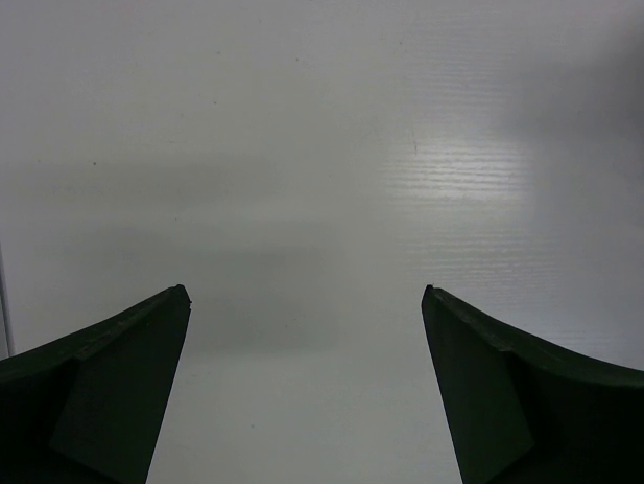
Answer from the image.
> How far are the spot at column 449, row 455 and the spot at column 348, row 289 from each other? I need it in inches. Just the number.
5.7
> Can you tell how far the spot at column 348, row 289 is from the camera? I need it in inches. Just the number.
10.9
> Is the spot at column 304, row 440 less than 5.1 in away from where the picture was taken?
no
